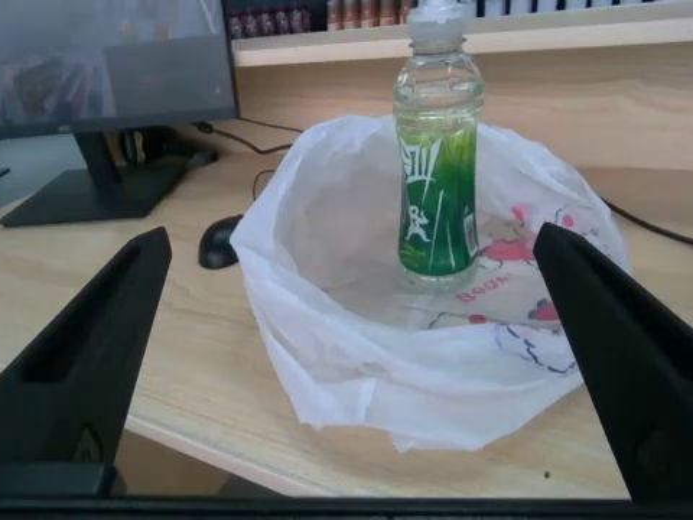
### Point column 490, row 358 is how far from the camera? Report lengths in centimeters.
31.7 cm or so.

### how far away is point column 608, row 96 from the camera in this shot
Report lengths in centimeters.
55.9 cm.

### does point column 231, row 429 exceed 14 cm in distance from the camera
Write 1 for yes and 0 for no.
1

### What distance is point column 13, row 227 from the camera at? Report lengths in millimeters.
Maybe 651 mm.

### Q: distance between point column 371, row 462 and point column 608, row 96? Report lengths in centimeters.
They're about 50.5 cm apart.

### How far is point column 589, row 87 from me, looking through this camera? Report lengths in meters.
Point column 589, row 87 sits about 0.561 m away.

